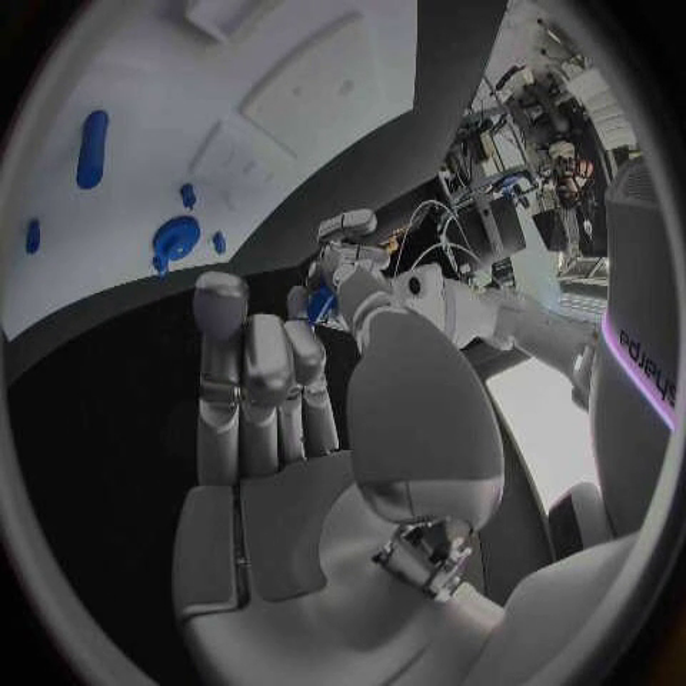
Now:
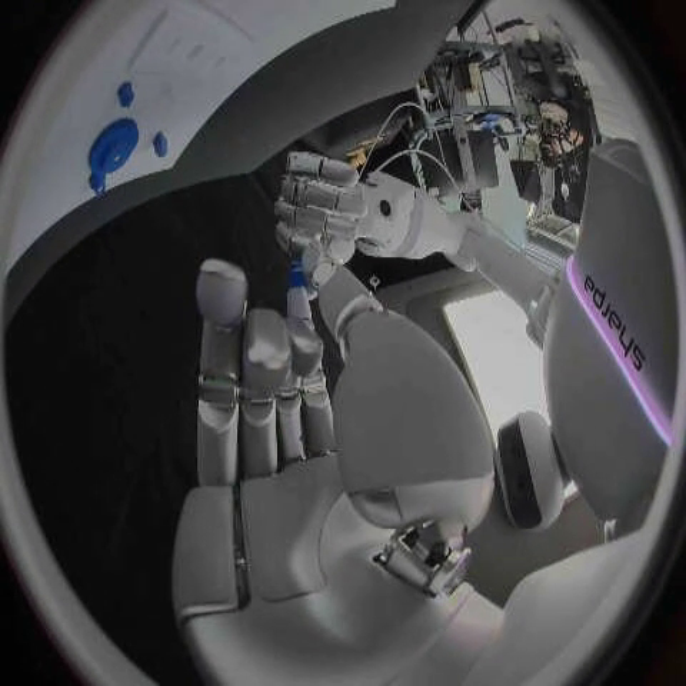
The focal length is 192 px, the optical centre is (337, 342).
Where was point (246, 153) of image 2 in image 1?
[292, 250]
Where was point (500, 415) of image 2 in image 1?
[552, 489]
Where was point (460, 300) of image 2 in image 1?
[502, 373]
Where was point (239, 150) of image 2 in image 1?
[286, 248]
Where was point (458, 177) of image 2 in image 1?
[486, 251]
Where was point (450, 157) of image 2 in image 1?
[476, 232]
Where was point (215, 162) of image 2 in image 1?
[265, 257]
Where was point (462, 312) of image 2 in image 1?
[505, 385]
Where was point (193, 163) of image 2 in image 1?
[246, 258]
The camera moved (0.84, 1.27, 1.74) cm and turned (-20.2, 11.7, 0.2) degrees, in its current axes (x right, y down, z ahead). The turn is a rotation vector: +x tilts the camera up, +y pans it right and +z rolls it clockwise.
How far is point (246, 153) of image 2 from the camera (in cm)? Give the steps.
Same point in image 1: (292, 250)
Lens distortion: too large to triangulate
Estimated depth ≈ 38.6 cm
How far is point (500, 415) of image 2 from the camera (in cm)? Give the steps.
Same point in image 1: (552, 489)
Lens distortion: too large to triangulate
Estimated depth ≈ 108.2 cm
